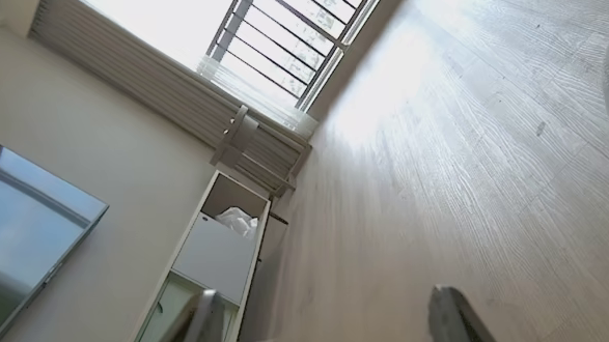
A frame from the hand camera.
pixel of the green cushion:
not found
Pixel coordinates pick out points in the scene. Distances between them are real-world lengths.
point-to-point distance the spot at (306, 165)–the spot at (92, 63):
1.59 m
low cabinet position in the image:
(213, 259)
